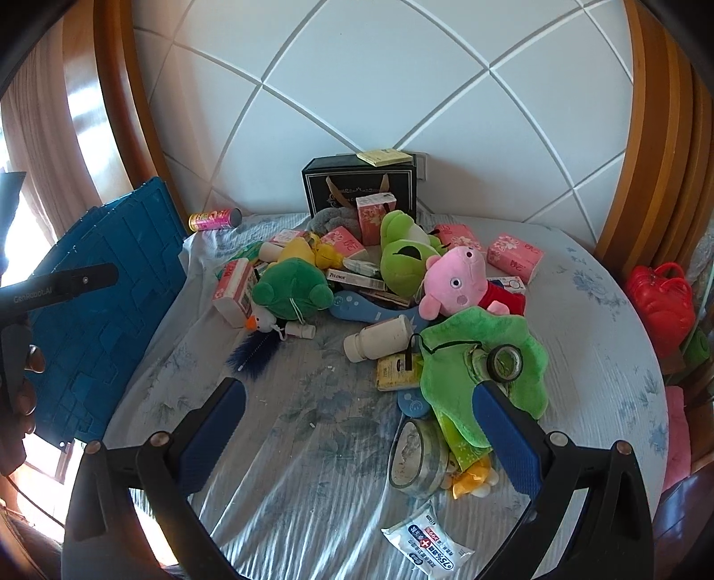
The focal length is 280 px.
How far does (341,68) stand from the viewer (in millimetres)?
507

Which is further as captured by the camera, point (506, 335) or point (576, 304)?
point (576, 304)

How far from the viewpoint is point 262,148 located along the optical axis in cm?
71.0

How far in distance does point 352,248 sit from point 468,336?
1.002 ft

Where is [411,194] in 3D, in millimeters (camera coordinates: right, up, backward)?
(133, 259, -620)

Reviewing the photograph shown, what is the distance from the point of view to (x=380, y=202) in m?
0.58

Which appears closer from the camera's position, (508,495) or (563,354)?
(508,495)

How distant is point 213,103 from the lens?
0.60 metres

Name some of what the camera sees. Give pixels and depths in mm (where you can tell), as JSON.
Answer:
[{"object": "red bag", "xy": [660, 303]}, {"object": "green cloth", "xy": [482, 357], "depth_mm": 357}, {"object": "wipes pack", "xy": [425, 542]}]

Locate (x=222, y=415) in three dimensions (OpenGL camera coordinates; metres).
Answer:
(-0.048, -0.041, -0.085)

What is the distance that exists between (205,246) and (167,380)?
1.617 feet

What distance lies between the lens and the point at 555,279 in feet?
1.73

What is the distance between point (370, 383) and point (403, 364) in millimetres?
65

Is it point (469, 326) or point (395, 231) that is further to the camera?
point (395, 231)

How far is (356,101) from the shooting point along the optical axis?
0.58m

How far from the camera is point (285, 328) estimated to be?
1.582 ft

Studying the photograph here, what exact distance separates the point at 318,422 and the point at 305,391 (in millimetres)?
57

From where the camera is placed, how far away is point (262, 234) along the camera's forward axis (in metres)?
0.78
